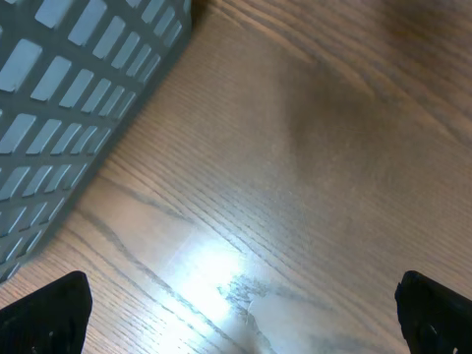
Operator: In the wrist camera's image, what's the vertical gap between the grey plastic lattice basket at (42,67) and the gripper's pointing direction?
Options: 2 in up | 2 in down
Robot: 2 in up
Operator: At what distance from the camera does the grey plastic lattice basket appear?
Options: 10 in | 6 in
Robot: 6 in
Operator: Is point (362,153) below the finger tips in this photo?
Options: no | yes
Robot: no
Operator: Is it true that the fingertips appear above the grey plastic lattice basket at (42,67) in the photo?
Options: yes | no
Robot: no
